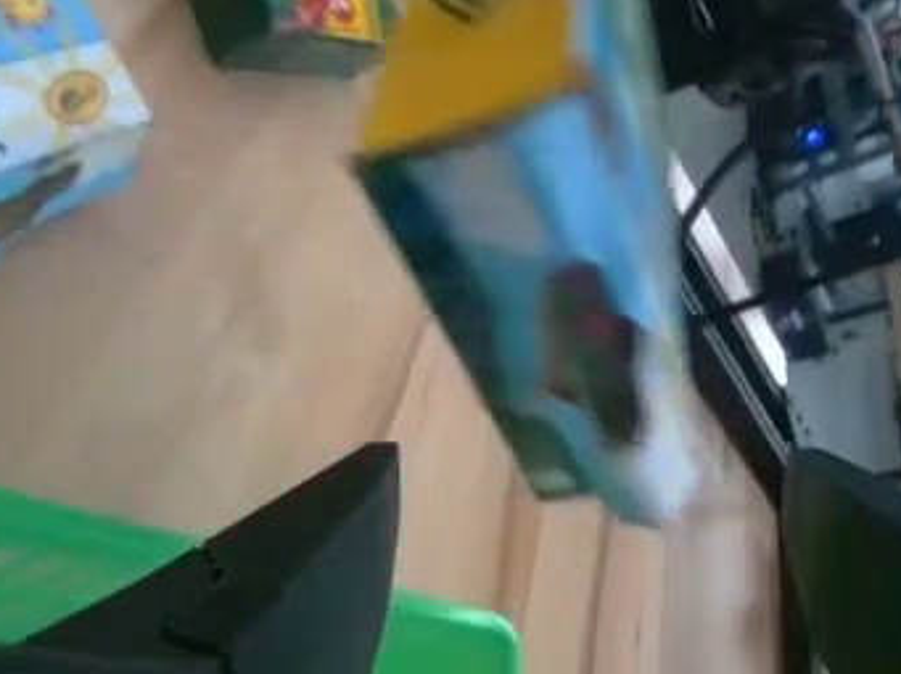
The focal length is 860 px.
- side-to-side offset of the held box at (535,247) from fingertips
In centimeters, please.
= 1.0 left
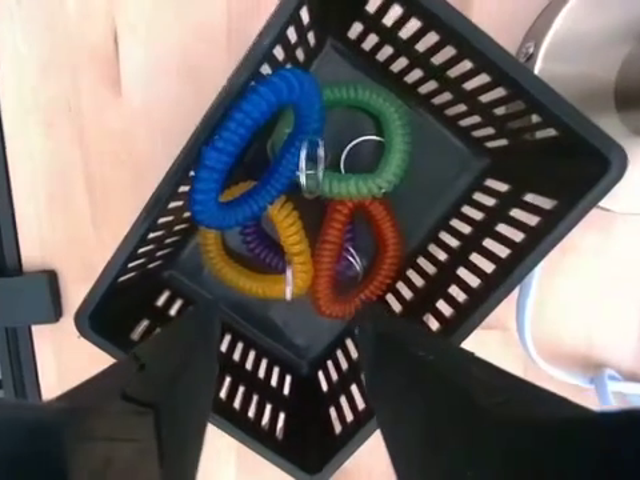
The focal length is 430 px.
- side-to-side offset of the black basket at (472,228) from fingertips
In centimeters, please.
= 7.3 right
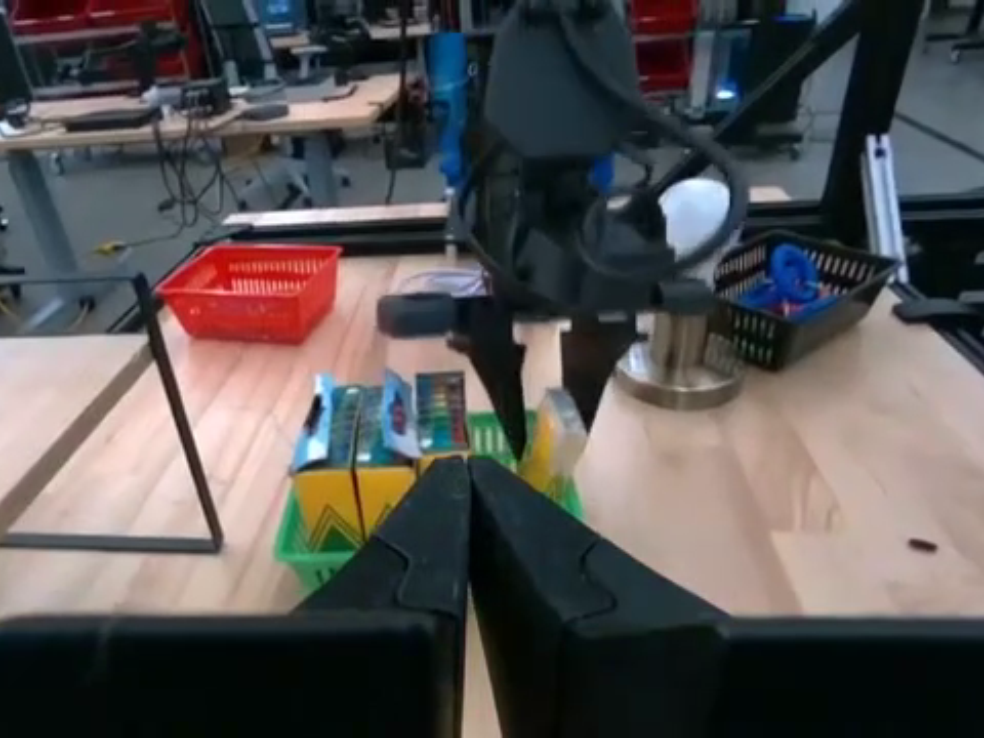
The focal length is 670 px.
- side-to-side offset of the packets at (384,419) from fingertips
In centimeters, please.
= 2.2 left
